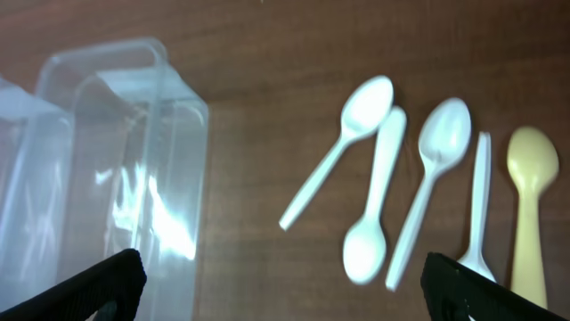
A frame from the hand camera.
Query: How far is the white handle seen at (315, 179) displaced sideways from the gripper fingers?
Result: Right by 31 mm
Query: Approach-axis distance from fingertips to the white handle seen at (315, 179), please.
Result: 171 mm
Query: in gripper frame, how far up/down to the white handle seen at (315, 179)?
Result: Down by 60 mm
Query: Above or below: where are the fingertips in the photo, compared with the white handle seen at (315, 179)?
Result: Below
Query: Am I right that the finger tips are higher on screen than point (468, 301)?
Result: Yes
